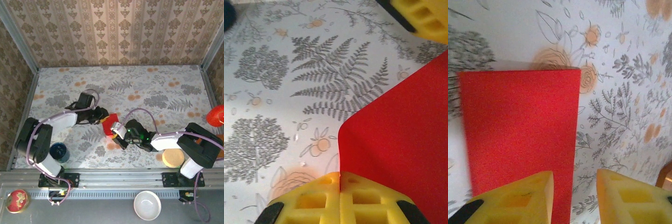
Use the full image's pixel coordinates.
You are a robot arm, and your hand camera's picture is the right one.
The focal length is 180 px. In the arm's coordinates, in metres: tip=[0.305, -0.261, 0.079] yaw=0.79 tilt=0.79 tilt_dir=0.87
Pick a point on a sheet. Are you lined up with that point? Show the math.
Sheet: pixel (519, 140)
Where the gripper would land if lowered straight down: (517, 138)
Error right in the image ≈ 0.001 m
Error up in the image ≈ -0.003 m
Image right, in the arm's axes = (cos(yaw), sin(yaw)) = (cos(0.79), sin(0.79)) = (0.704, 0.710)
Image up, in the arm's axes = (-sin(yaw), cos(yaw)) = (-0.710, 0.704)
Move = error right × image right + error up × image up = 0.001 × (0.704, 0.710) + (-0.003) × (-0.710, 0.704) = (0.003, -0.001) m
Target = tip + move = (0.305, -0.261) + (0.003, -0.001) = (0.308, -0.262) m
Distance to move = √(0.003² + (-0.001)²) = 0.003 m
Lined up (within 0.02 m)? 0.003 < 0.02, so yes
